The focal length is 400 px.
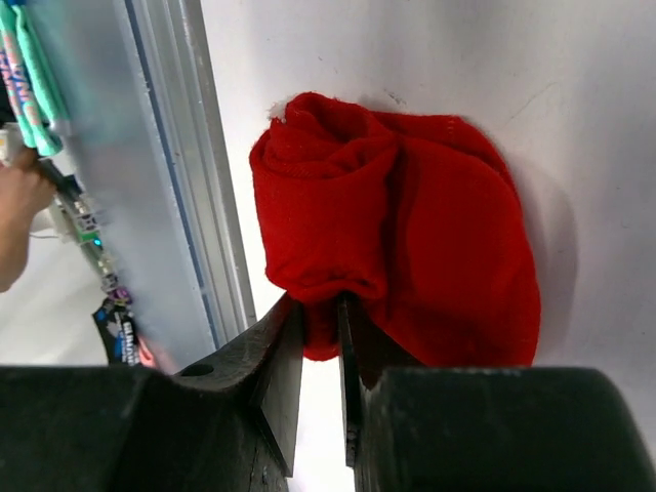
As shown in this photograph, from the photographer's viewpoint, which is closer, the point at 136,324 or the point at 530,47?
the point at 530,47

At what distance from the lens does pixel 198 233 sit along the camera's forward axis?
11.37 inches

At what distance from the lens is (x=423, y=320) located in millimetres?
119

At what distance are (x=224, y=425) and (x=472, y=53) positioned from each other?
0.311 ft

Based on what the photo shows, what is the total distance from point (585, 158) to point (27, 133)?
0.645 m

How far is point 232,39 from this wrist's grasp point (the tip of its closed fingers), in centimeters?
11.5

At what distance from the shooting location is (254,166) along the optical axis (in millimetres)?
115

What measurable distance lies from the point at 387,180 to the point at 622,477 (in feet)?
0.307

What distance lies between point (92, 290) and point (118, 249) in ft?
2.256

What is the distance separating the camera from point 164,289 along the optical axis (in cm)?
45.4

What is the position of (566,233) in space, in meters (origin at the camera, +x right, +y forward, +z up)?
(0.055, 0.095, 0.003)

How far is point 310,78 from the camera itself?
0.143 meters

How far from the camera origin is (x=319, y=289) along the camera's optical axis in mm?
121

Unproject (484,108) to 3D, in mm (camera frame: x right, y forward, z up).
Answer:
(37, 99, 34)

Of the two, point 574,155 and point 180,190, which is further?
point 180,190

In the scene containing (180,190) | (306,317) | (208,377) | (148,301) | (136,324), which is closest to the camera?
(208,377)

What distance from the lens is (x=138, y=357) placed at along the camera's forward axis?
74.8cm

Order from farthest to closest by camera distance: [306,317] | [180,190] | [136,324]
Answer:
[136,324] > [180,190] > [306,317]

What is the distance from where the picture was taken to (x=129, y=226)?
0.475m

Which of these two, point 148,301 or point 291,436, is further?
point 148,301

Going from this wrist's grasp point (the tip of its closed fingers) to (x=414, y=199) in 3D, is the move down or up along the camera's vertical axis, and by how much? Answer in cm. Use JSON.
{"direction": "up", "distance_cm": 3.1}

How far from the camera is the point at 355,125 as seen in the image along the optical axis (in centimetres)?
11.4

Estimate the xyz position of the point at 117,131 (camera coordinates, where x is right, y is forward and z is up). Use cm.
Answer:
(-19.9, 36.4, 10.2)

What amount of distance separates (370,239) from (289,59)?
7.8 cm

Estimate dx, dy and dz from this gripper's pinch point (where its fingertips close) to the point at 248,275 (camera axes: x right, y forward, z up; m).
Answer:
(-0.050, 0.107, -0.001)

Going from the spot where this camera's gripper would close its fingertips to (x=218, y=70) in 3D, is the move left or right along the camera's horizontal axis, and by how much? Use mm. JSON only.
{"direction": "left", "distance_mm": 50}

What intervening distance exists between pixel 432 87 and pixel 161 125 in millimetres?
214
